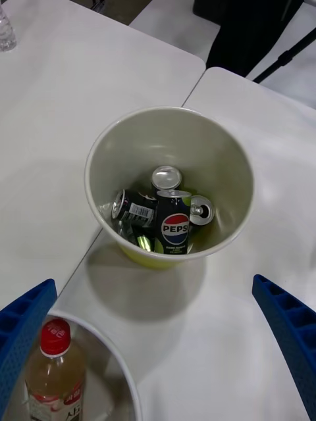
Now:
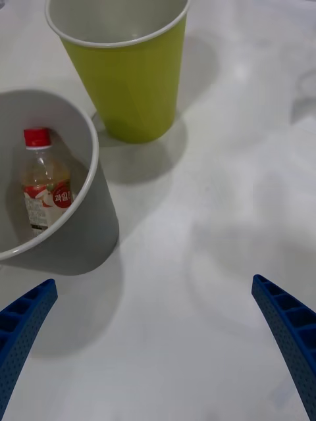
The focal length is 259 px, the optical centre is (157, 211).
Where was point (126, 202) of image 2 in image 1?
[133, 346]
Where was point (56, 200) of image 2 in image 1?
[66, 401]
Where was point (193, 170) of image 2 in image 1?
[206, 313]
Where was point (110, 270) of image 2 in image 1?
out of view
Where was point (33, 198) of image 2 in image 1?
[41, 402]
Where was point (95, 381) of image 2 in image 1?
out of view
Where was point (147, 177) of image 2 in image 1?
[158, 316]
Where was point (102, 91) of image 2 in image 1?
[131, 253]
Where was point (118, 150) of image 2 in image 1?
[129, 275]
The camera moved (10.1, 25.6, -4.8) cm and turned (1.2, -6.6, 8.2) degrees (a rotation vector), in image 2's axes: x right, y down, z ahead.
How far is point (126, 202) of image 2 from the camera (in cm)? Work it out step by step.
Same point in image 1: (133, 346)
Lens distortion: small
Corrected for the turn = (133, 346) rotated by (-1.2, 6.6, -8.2) degrees = (183, 353)
Disparity in y = 353 - 202 = 151 px
Pixels from centre = 353 - 211 = 142 px
Depth = (focal length · move down - pixels from centre · move ahead) / disparity = (259 · 25.6 - 142 · (-4.8)) / 151 = (6630.4 - (-681.6)) / 151 = 7312 / 151 = 48.4 cm
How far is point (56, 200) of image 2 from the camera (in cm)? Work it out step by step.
Same point in image 1: (66, 401)
Lens distortion: small
Corrected for the turn = (66, 401) rotated by (-1.2, 6.6, -8.2) degrees = (125, 413)
Disparity in y = 413 - 200 = 213 px
Pixels from centre = 413 - 211 = 202 px
Depth = (focal length · move down - pixels from centre · move ahead) / disparity = (259 · 25.6 - 202 · (-4.8)) / 213 = (6630.4 - (-969.6)) / 213 = 7600 / 213 = 35.7 cm
